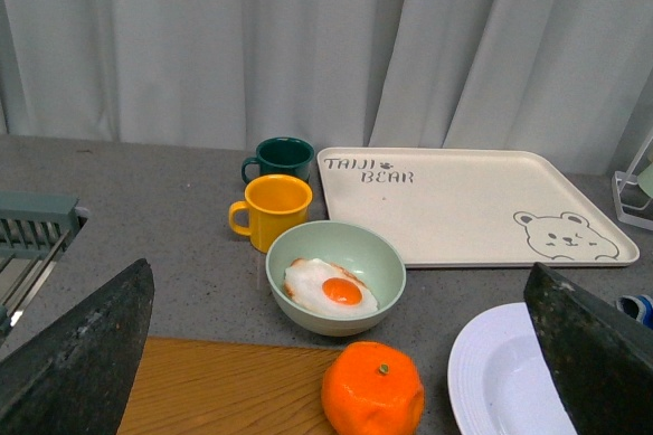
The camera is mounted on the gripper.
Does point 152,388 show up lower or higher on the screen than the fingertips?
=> Point 152,388 is lower in the photo.
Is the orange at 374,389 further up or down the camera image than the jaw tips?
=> The orange at 374,389 is further down in the camera image.
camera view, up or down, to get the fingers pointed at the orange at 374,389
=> That's a move down.
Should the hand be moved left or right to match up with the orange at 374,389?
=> It's right for the orange at 374,389.
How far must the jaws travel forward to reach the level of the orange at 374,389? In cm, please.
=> 12.1 cm from the fingertips.
